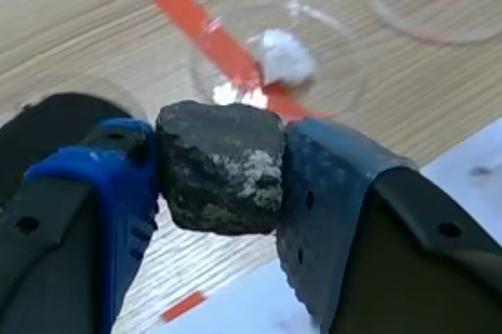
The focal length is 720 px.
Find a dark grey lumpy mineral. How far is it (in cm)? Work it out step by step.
Location: (220, 151)
Edge pixels: (160, 168), (281, 168)
Apparent size = 281 - 160 = 121 px
True size: about 2.3 cm
Distance = focal length * true size / apparent size = 720 * 2.3 / 121 = 13.7 cm
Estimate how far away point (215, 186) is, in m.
0.138
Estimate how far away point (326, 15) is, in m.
0.393
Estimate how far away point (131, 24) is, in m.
0.394
